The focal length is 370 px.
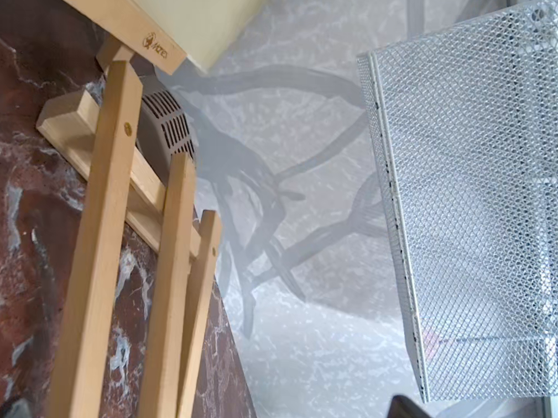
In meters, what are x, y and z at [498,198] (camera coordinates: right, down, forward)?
(0.239, -0.012, 0.476)

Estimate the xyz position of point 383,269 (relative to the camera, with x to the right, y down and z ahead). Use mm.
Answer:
(129, 73, 521)

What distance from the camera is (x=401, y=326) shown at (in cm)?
54.7

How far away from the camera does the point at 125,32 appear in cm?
20.2

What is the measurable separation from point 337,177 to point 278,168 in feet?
0.239

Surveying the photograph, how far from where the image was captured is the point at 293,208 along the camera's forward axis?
1.641 ft

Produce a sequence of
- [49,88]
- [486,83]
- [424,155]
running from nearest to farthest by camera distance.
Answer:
[49,88] < [486,83] < [424,155]

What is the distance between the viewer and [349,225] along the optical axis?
0.505 metres

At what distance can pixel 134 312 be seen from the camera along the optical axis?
0.243m

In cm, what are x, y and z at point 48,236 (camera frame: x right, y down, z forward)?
(-11.9, 1.3, 17.3)

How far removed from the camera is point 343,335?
0.552 meters

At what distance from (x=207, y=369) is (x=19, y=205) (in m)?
0.260

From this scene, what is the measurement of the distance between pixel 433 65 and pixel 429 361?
304 millimetres

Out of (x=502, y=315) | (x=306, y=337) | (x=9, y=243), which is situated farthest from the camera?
(x=306, y=337)

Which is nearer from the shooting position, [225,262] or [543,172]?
[543,172]

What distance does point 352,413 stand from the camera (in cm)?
59.3

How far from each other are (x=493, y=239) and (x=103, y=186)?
1.520 ft

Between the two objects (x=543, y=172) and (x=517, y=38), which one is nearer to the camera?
(x=517, y=38)

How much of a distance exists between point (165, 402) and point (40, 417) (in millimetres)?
60

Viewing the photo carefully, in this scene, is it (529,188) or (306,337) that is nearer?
(529,188)

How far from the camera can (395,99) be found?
438 mm

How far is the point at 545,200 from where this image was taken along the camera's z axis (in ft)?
1.477

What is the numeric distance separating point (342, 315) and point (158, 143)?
358 mm
